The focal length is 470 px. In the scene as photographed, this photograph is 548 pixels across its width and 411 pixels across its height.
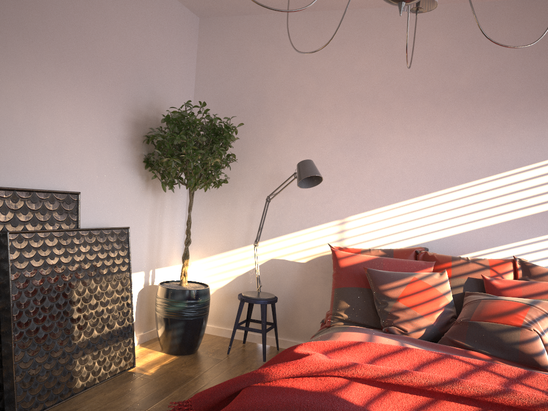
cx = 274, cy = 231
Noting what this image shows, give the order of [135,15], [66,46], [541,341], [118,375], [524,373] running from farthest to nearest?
[135,15]
[118,375]
[66,46]
[541,341]
[524,373]

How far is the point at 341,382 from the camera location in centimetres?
196

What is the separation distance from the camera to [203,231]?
4431 mm

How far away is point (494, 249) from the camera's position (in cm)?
360

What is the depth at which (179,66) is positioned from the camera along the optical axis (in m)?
4.15

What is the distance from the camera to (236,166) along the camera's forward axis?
14.1ft

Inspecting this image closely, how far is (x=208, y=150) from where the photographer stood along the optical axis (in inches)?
148

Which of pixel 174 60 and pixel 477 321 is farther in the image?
pixel 174 60

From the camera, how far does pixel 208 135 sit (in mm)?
3720

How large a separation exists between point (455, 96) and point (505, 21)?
2.05 feet

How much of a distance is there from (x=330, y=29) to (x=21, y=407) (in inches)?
138

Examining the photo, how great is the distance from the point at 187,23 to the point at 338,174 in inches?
74.8

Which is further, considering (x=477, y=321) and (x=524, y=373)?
(x=477, y=321)

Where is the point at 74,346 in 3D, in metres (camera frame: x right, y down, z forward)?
(-1.23, 0.70, 2.90)

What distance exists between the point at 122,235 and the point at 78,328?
73 cm

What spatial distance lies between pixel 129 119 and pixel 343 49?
183cm

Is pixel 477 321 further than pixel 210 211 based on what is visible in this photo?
No

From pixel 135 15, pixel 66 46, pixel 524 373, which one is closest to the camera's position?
pixel 524 373

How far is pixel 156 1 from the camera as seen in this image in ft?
12.3

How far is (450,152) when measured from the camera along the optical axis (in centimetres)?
368

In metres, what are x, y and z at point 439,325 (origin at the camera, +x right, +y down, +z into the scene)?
(1.02, 0.58, 2.93)

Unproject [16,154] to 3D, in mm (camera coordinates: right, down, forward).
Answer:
(-1454, -435, 2673)

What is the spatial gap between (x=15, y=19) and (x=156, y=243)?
2.00 meters
